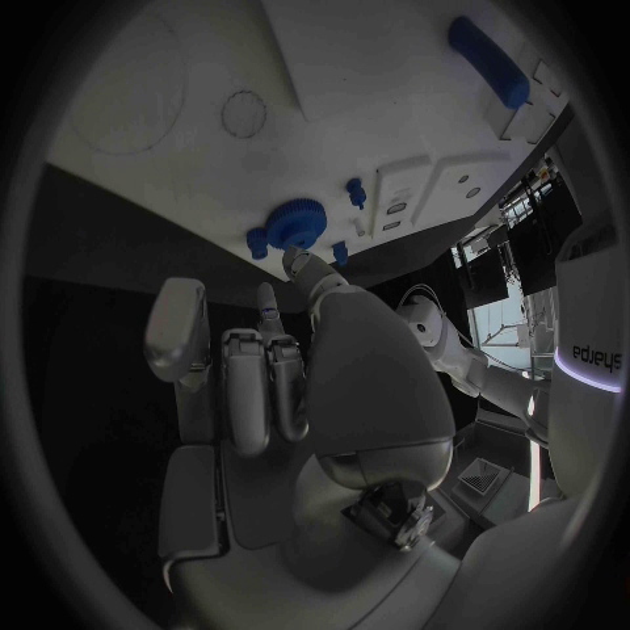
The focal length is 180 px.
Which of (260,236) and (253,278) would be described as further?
(253,278)

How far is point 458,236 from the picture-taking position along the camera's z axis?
348 mm

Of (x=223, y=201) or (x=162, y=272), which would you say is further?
(x=162, y=272)

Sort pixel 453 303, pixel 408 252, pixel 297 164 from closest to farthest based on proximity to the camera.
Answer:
1. pixel 297 164
2. pixel 408 252
3. pixel 453 303

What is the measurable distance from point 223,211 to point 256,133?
62mm

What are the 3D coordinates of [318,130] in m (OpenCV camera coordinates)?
(0.004, -0.088, 0.083)

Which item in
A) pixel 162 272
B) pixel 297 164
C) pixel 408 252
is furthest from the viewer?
pixel 408 252

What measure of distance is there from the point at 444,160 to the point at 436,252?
1.374 ft

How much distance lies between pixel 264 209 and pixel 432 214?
22.7cm

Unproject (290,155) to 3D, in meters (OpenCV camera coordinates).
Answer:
(-0.013, -0.082, 0.096)

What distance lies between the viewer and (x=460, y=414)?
0.950m

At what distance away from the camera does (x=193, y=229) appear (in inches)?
4.84

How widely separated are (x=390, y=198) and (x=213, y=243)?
0.593 ft

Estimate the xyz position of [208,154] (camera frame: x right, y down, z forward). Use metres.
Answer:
(-0.059, -0.073, 0.074)

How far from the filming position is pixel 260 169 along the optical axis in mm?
99

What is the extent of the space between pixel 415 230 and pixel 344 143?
21.8cm

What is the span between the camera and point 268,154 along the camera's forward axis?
9.0 cm

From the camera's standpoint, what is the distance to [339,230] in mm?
207

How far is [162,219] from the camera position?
0.099m

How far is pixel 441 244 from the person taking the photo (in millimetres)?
384

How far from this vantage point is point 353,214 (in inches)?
7.13

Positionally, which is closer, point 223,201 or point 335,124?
point 335,124
